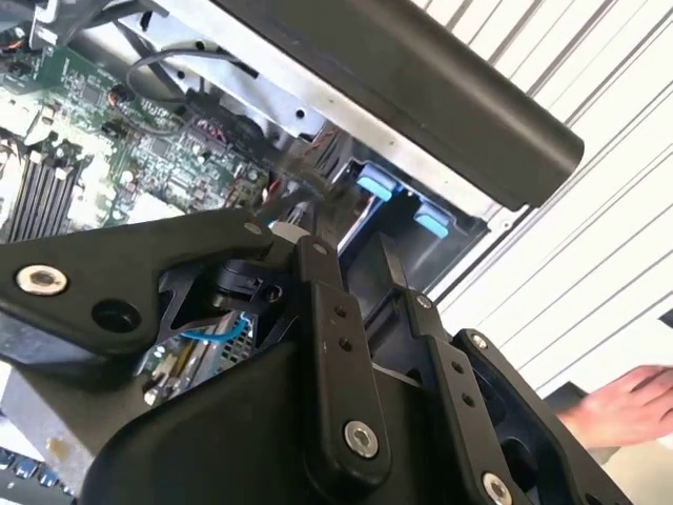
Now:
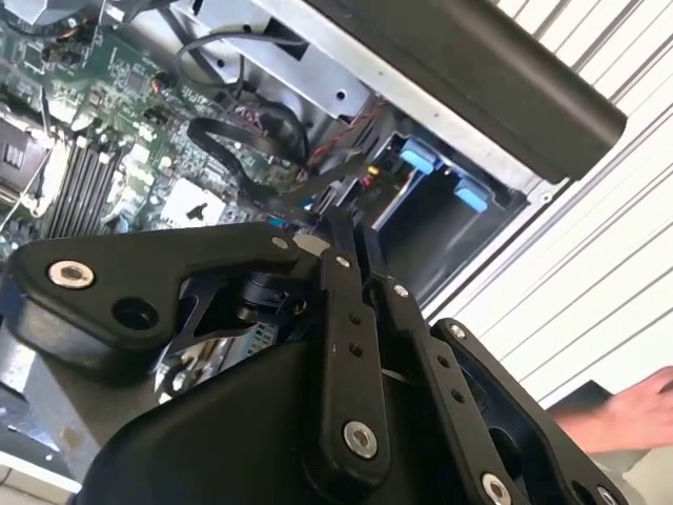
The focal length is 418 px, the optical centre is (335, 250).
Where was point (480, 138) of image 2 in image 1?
[437, 166]
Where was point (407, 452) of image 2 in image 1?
on the gripper
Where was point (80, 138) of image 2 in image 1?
[34, 153]
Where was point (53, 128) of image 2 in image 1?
[5, 142]
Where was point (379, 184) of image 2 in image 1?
[340, 207]
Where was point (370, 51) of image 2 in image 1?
[320, 78]
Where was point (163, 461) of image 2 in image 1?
on the gripper
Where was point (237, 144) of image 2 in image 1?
[200, 158]
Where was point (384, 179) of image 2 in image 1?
[344, 203]
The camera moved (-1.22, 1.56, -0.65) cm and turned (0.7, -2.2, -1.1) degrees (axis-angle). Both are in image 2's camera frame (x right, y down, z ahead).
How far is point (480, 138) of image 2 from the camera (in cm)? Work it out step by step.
Match in image 1: (437, 166)
Lens distortion: small
With the camera's turn undone = (437, 166) rotated by (-0.7, 2.2, 1.1) degrees = (455, 173)
Shift in y = 173 − 138 = 35 px
Pixels from centre = 173 − 250 = -77 px
Depth = (focal length × move down − pixels from centre × move ahead) / shift = (418 × 1.56 − (-77) × (-0.65)) / 35 = (652.08 − 50.05) / 35 = 602.03 / 35 = 17.2 cm
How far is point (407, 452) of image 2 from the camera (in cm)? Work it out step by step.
Match in image 1: it moves with the camera, so can't triangulate
Depth ≈ 7.6 cm
